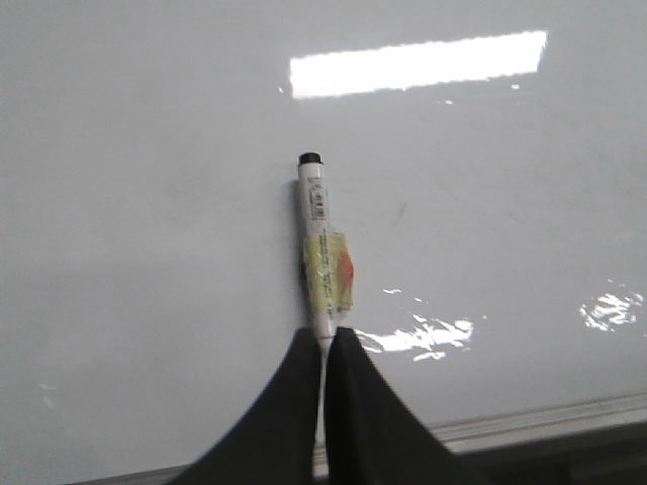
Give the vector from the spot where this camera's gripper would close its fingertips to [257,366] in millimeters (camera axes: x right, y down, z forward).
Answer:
(-39, 52, 178)

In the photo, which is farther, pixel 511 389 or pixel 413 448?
pixel 511 389

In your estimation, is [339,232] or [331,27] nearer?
[339,232]

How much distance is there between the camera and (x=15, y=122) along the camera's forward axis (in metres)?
0.31

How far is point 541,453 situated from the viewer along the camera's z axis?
11.61 inches

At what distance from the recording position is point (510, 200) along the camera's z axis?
32.6 cm

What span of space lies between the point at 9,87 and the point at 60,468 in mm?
226

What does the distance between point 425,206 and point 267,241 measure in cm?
10.3

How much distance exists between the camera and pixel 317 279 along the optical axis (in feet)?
0.93

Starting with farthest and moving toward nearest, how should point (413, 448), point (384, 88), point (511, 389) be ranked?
point (384, 88), point (511, 389), point (413, 448)

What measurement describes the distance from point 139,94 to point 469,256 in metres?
0.23

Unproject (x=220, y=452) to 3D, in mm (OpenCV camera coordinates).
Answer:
(-14, 31, 67)

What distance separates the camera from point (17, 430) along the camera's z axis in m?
0.28

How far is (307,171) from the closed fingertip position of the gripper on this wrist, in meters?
0.18

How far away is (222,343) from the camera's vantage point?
295 millimetres

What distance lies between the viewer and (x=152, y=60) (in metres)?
0.32

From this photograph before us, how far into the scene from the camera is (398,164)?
323mm

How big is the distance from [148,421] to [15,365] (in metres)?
0.08

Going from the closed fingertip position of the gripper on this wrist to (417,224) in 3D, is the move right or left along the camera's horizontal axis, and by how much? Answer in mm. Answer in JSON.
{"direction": "right", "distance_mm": 60}

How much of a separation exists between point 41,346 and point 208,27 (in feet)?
0.72

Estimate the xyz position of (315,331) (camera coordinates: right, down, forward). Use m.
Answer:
(-0.005, 0.062, 0.280)

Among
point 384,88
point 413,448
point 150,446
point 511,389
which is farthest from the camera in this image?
point 384,88

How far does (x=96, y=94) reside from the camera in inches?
12.35

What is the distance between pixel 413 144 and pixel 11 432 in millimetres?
289

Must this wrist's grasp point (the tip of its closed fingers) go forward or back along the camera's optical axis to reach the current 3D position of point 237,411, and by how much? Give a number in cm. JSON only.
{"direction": "forward", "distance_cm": 17.2}

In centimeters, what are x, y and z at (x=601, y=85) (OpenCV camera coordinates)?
(19.1, -9.5, 34.8)

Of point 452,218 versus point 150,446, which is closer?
point 150,446
